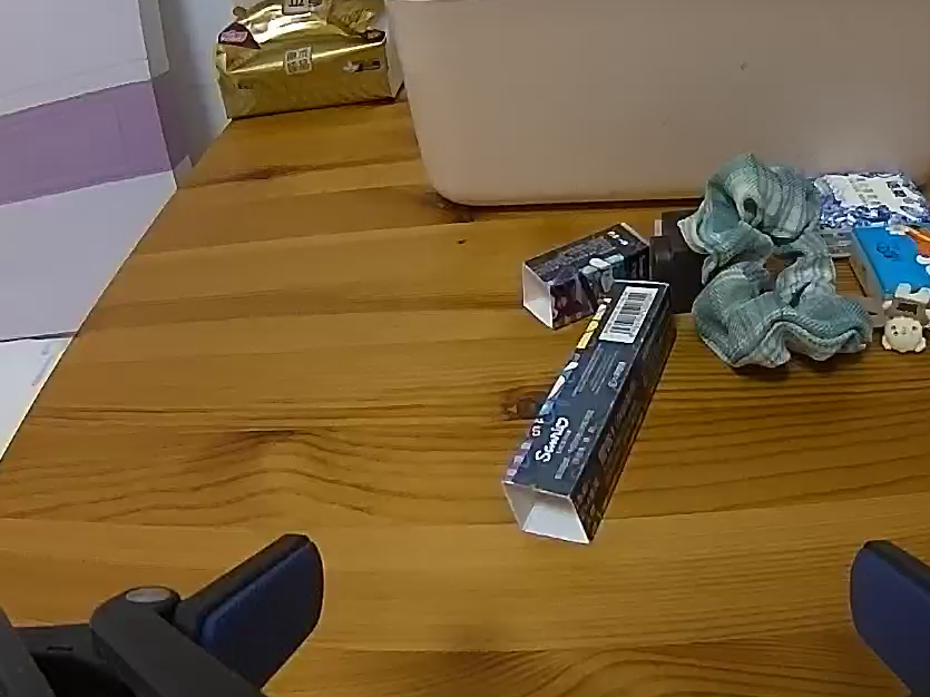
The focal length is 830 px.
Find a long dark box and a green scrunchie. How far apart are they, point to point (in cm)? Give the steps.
Long dark box: pixel (595, 422), depth ≈ 26.9 cm
Green scrunchie: pixel (767, 277), depth ≈ 32.2 cm
Difference across the image ≈ 8.6 cm
Depth difference = 32.2 − 26.9 = 5.3 cm
Total distance = √(difference across the image² + depth difference²) = √(8.6² + 5.3²) = 10.1 cm
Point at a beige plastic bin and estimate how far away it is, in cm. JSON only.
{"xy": [678, 66], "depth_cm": 35.9}
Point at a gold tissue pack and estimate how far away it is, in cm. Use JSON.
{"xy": [305, 55], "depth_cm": 54.4}
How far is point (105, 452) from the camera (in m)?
0.305
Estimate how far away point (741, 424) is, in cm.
30.0
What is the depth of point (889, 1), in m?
0.334
